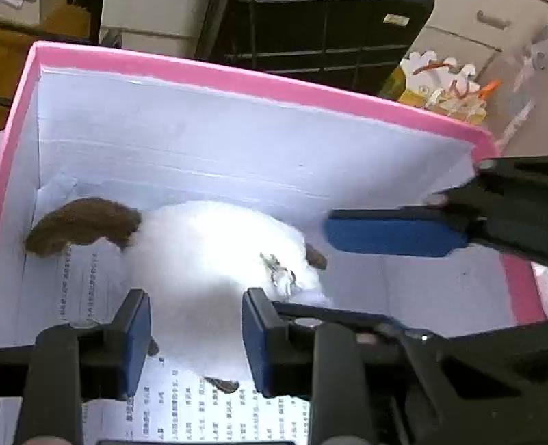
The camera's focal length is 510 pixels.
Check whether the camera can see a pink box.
yes

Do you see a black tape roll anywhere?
no

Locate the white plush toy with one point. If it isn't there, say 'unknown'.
[221, 268]

